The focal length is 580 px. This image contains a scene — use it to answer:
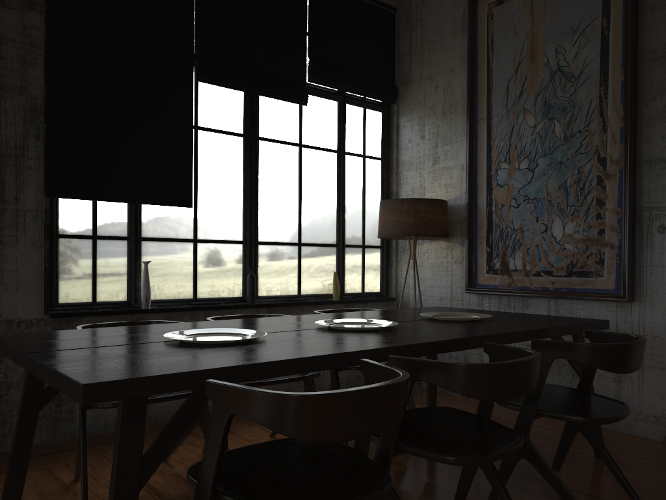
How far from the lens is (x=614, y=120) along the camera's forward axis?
483 cm

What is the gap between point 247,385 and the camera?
3.81m

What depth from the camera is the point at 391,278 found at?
6858mm

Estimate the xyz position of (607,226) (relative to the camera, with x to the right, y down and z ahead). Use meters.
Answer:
(2.32, -0.36, 4.88)

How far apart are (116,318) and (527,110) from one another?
415 cm

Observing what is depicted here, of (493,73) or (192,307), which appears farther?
(493,73)

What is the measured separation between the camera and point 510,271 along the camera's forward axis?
560cm

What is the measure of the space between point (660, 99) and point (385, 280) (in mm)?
3330

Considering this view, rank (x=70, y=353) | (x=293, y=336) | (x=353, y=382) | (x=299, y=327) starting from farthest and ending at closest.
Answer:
1. (x=353, y=382)
2. (x=299, y=327)
3. (x=293, y=336)
4. (x=70, y=353)

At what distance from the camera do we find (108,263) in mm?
4795

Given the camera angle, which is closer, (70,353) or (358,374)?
(70,353)

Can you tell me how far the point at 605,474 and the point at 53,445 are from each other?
399 cm

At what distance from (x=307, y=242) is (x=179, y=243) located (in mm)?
1449

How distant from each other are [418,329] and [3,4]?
3.77 m

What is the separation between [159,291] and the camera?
16.7 ft

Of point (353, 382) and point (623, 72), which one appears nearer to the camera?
point (623, 72)

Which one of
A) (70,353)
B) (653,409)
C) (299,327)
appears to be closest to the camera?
(70,353)

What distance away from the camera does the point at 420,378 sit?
2488 millimetres

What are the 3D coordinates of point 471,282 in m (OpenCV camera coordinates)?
(1.45, 0.14, 6.01)

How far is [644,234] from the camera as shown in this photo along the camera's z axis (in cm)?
471

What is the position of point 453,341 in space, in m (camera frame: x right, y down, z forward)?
(0.64, 0.39, 3.08)

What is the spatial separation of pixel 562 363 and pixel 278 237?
2.96m

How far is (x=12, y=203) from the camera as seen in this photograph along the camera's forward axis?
424 cm
